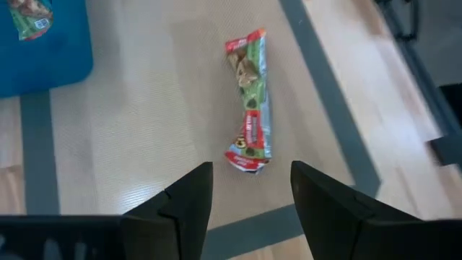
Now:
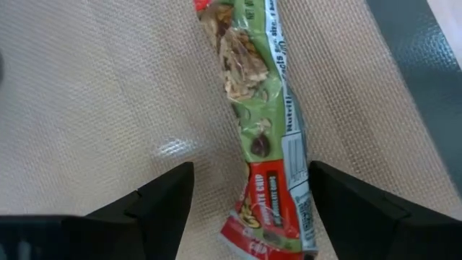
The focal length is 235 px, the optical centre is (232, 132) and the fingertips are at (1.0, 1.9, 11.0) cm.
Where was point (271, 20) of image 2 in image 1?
[261, 58]
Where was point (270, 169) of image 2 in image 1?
[254, 113]
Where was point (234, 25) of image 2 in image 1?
[246, 57]
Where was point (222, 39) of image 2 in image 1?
[240, 62]
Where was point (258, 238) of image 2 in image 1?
[243, 155]
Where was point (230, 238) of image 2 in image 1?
[230, 159]
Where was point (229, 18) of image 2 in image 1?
[244, 54]
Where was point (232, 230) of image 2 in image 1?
[231, 155]
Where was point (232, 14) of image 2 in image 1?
[246, 54]
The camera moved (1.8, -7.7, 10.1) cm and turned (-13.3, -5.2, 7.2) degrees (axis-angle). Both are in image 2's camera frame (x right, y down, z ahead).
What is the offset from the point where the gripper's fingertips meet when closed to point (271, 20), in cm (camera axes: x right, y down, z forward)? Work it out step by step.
In image 1: (261, 58)
Lens distortion: small
Corrected for the turn = (261, 58) rotated by (13.3, 5.2, -7.2) degrees = (273, -15)
Parallax in y = -15 - 20 = -35 px
Pixels from centre = -15 - 132 = -147 px
Depth = (focal length * move down - pixels from centre * move ahead) / parallax = (235 * (-7.7) - (-147) * 10.1) / (-35) = (-1809.5 - (-1484.7)) / (-35) = -324.8 / (-35) = 9.3 cm
Right of the camera = (x - centre x) * depth / focal length = (271 - 232) * 9.3 / 235 = 1.5 cm
Down from the camera = (y - centre y) * depth / focal length = (20 - 132) * 9.3 / 235 = -4.4 cm
Offset = (right, down, depth) - fingertips = (1.5, -4.4, 9.3) - (1.0, 1.9, 11.0) = (0.5, -6.3, -1.7) cm
If I closed now, would that point be between the fingertips? no
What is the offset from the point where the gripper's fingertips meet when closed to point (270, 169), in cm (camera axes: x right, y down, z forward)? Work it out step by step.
In image 1: (254, 113)
Lens distortion: small
Corrected for the turn = (254, 113) rotated by (13.3, 5.2, -7.2) degrees = (271, 51)
Parallax in y = 51 - 169 = -118 px
Pixels from centre = 51 - 132 = -81 px
Depth = (focal length * move down - pixels from centre * move ahead) / parallax = (235 * (-7.7) - (-81) * 10.1) / (-118) = (-1809.5 - (-818.1)) / (-118) = -991.4 / (-118) = 8.4 cm
Right of the camera = (x - centre x) * depth / focal length = (270 - 232) * 8.4 / 235 = 1.4 cm
Down from the camera = (y - centre y) * depth / focal length = (169 - 132) * 8.4 / 235 = 1.3 cm
Offset = (right, down, depth) - fingertips = (1.4, 1.3, 8.4) - (1.0, 1.9, 11.0) = (0.4, -0.6, -2.6) cm
If I closed now, would that point be between the fingertips? maybe
